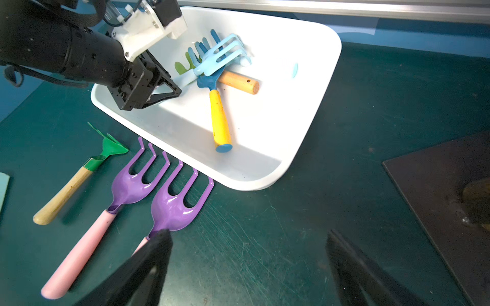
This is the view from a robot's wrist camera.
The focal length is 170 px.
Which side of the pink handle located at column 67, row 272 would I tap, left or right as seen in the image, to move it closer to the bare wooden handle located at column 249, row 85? left
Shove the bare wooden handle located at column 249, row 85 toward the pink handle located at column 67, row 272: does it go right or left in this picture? left
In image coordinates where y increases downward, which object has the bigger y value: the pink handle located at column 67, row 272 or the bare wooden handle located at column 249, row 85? the pink handle
